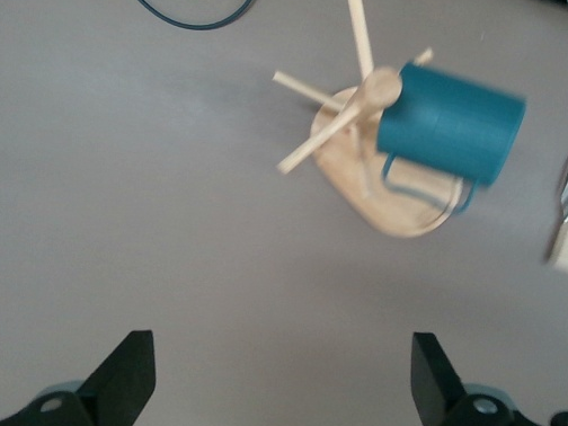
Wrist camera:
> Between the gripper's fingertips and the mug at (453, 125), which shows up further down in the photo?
the gripper's fingertips
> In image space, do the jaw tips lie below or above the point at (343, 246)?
below
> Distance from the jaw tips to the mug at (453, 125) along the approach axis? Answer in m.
0.168
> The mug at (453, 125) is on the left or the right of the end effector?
right
